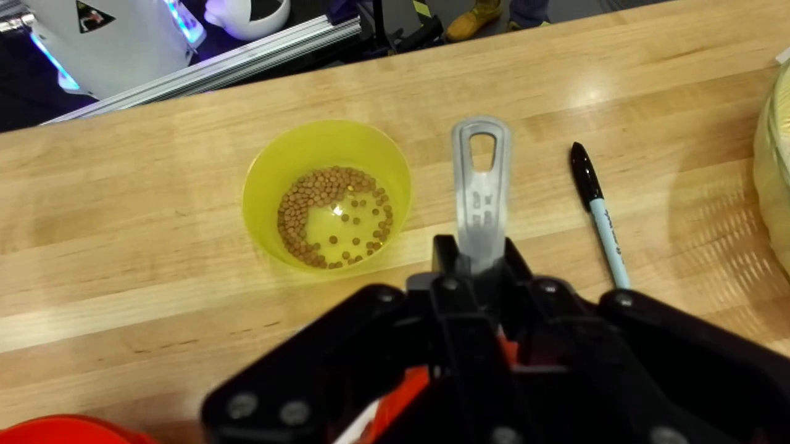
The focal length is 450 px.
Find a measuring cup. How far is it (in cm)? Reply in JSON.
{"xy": [482, 216], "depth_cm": 14.8}
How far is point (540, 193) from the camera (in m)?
0.347
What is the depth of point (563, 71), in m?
0.393
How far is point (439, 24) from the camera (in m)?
0.636
